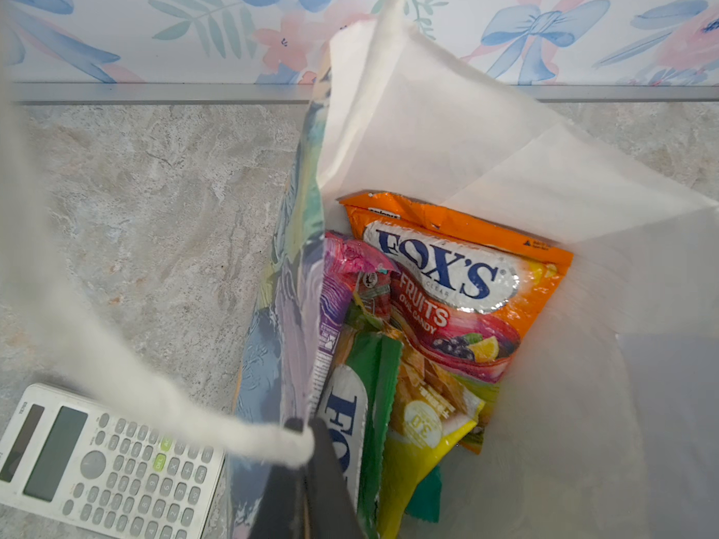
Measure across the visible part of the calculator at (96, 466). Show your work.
Actual size ~ 16.7 cm
Edges: (2, 437), (210, 501)
Size in the image = sqrt((210 - 2)**2 + (501 - 437)**2) = 218 px
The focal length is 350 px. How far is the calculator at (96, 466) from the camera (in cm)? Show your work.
Depth = focal length * actual size / size in the image = 350 * 16.7 / 218 = 26.8 cm
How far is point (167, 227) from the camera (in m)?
0.34
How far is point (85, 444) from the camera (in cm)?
27.3
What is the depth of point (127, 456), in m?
0.28
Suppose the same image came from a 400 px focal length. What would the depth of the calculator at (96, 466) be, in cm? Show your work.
Depth = focal length * actual size / size in the image = 400 * 16.7 / 218 = 30.6 cm
